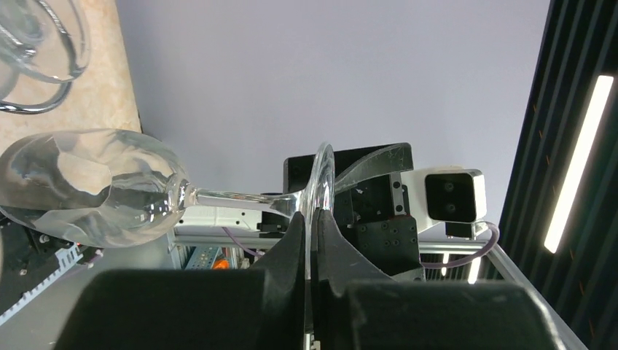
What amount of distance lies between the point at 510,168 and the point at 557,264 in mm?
1935

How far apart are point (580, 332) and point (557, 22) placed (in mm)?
2066

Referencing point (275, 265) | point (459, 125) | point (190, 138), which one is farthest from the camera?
point (190, 138)

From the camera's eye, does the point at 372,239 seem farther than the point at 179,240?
No

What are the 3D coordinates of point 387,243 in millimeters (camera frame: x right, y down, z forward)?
(61, 57, 264)

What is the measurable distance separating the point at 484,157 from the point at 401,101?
26.5cm

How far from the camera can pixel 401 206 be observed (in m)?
0.27

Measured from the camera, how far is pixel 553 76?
7.202 feet

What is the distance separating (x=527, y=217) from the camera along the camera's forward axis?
2510 millimetres

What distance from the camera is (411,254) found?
26.5cm

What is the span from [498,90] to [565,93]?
6.163 feet

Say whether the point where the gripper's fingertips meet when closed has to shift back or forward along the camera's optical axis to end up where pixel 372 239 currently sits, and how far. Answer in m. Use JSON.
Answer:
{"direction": "forward", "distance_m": 0.114}

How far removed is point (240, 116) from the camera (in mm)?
806

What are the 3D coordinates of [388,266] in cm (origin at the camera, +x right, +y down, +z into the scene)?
(6.3, 7.7, 26.4)

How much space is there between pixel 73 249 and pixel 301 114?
0.55 metres

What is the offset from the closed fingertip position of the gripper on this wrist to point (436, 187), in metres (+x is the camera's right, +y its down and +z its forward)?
(0.107, -0.009, 0.127)

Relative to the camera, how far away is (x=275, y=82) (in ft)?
2.53

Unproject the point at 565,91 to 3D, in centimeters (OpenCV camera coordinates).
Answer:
(168.8, -56.1, 209.2)

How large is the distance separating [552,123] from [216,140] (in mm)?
2405

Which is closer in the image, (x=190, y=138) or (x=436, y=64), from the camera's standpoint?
(x=436, y=64)

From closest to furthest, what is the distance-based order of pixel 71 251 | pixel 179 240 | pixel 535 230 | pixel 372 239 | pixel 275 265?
1. pixel 275 265
2. pixel 372 239
3. pixel 71 251
4. pixel 179 240
5. pixel 535 230

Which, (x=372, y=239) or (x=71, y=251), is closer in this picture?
(x=372, y=239)

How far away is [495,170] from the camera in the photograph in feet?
2.67

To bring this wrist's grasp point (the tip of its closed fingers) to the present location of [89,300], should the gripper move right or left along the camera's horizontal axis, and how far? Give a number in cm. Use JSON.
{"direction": "left", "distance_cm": 2.3}

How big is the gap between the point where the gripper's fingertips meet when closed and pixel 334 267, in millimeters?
71

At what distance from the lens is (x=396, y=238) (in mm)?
265

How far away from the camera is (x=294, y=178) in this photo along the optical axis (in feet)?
0.81
